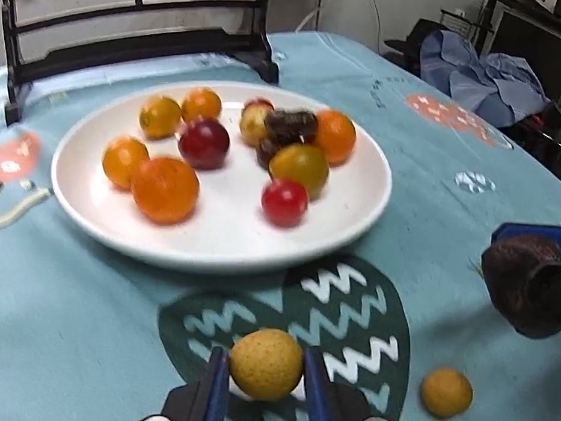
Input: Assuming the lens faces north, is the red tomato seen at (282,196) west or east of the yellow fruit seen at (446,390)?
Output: west
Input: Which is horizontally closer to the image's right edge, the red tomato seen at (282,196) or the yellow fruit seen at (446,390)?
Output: the yellow fruit
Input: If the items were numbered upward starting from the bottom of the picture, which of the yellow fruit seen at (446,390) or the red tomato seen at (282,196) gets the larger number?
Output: the red tomato
